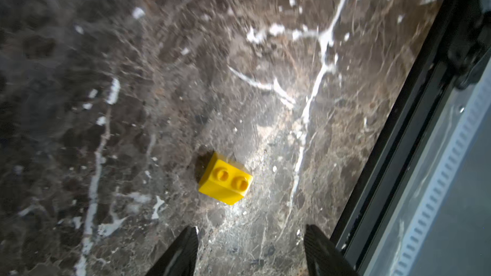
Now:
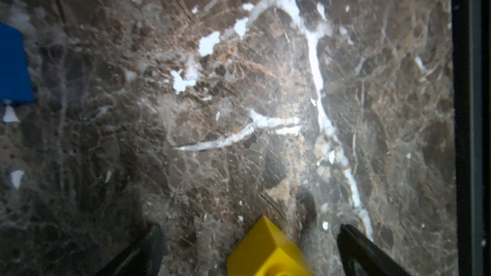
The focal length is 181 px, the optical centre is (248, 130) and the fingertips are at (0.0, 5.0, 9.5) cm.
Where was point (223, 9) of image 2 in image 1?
[293, 19]
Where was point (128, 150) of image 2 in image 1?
[204, 47]
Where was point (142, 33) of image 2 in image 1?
out of view
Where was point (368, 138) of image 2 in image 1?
[321, 139]
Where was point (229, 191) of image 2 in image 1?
[239, 110]
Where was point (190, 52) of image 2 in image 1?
[265, 26]
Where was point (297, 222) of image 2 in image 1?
[262, 155]
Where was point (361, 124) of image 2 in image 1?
[322, 129]
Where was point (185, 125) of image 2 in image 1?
[240, 58]
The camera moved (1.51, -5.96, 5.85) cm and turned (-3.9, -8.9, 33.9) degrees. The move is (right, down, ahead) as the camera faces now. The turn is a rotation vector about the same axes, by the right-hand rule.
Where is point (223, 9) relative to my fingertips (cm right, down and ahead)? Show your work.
In image 1: (293, 19)
Lens distortion: small
Without the rotation = (293, 19) rotated by (3.9, 8.9, -33.9) degrees = (245, -16)
Parallax in y = -16 - 9 = -25 px
Pixels from centre = -16 - 130 = -146 px
Depth = (focal length · move down - pixels from centre · move ahead) / parallax = (181 · (-5.96) - (-146) · 5.85) / (-25) = (-1078.76 - (-854.1)) / (-25) = -224.66 / (-25) = 9.0 cm
Right of the camera ≈ -1.2 cm
Down from the camera ≈ -5.7 cm
From the fingertips = (right, down, depth) - fingertips = (-1.2, -5.7, 9.0) - (0.0, 5.0, 9.5) = (-1.2, -10.7, -0.5) cm
Is that point where the fingertips would close? no
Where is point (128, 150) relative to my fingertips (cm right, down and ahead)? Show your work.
In image 1: (204, 47)
Lens distortion: small, but non-square pixels can throw off triangulation
Estimated depth ≈ 9.4 cm
Right of the camera = (x - centre x) · depth / focal length = (128 - 248) · 9.4 / 181 = -6.2 cm
Down from the camera = (y - centre y) · depth / focal length = (150 - 130) · 9.4 / 181 = 1.0 cm
From the fingertips = (right, down, depth) - fingertips = (-6.2, 1.0, 9.4) - (0.0, 5.0, 9.5) = (-6.2, -4.0, -0.1) cm
Is that point where the fingertips would close? no
